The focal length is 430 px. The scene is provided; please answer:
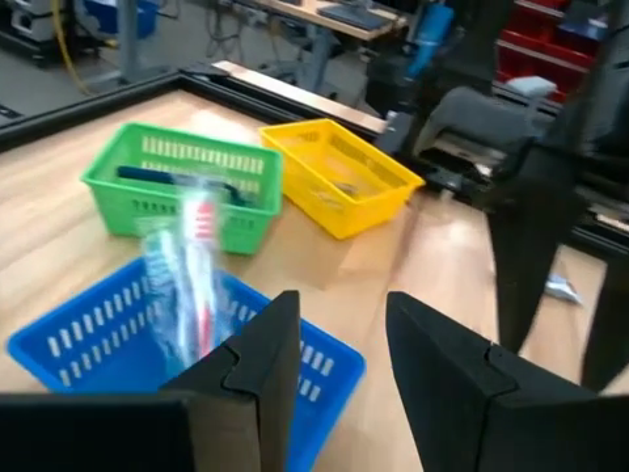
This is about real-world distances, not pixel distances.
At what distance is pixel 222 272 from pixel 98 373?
0.096 meters

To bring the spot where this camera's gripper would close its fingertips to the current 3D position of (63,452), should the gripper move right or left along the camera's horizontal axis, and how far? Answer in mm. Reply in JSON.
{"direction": "left", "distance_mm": 30}

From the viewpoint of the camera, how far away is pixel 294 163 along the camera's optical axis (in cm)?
42.3

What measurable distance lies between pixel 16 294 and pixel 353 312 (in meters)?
0.248

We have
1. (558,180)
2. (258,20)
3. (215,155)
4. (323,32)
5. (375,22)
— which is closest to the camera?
(558,180)

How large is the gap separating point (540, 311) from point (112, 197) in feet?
1.322

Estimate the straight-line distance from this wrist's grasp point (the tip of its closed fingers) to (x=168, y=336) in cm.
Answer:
15.2

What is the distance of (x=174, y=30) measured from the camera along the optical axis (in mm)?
3800

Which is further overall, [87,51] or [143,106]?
[87,51]

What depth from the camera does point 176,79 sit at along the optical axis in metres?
0.620

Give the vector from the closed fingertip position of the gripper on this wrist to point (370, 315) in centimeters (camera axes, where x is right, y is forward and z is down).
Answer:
(3.8, 24.6, 4.6)

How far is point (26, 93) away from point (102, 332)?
2657mm

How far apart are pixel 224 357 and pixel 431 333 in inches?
1.50

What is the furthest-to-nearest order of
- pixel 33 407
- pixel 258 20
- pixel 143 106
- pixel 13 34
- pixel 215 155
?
pixel 258 20 → pixel 13 34 → pixel 143 106 → pixel 215 155 → pixel 33 407

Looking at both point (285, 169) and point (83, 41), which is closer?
point (285, 169)

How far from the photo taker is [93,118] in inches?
19.58

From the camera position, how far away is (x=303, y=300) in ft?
1.144

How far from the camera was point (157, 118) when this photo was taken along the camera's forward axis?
0.541 meters

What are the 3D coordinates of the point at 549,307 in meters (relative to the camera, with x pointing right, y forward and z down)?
(0.236, 0.427, 0.072)

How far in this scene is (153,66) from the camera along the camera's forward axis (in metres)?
3.021

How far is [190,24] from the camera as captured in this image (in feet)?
13.278

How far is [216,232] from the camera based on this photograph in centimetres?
26.0

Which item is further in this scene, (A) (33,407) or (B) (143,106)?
(B) (143,106)

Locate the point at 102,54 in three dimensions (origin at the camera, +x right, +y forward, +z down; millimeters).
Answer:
(-1496, 2958, -1282)

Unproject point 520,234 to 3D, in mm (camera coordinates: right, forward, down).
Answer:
(91, 188, -1)

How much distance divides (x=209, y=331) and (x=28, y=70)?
303.8cm

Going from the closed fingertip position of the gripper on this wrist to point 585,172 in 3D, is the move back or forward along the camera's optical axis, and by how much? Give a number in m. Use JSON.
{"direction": "forward", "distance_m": 0.067}
